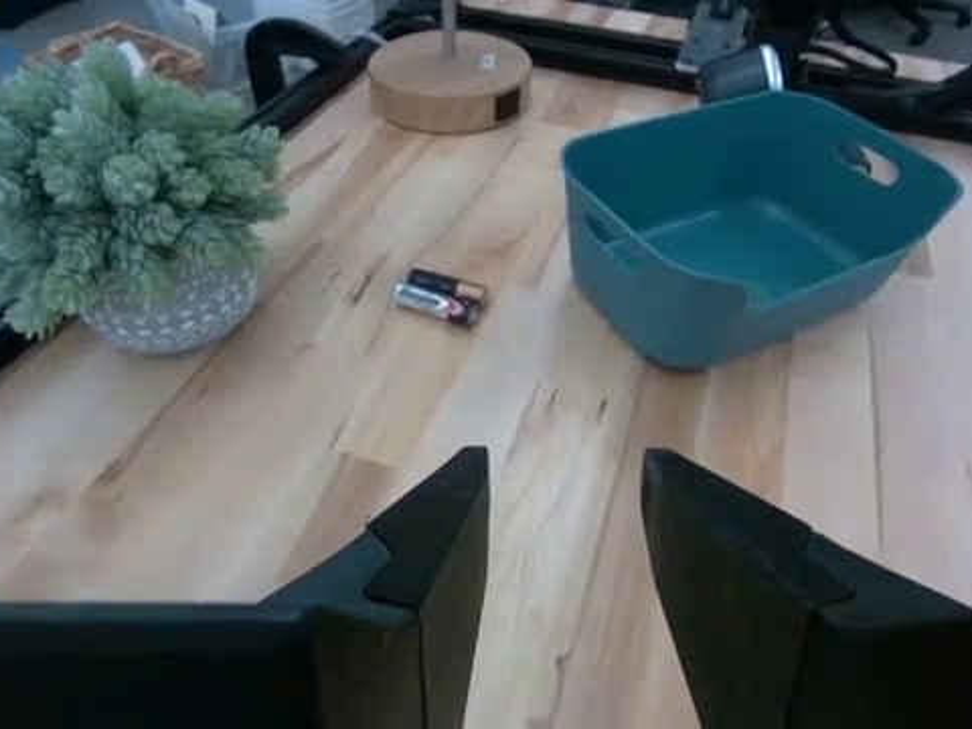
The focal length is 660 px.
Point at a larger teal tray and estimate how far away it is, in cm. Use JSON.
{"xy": [754, 211], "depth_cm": 46.2}
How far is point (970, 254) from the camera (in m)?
0.45
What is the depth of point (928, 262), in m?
0.44
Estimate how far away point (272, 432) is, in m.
0.32
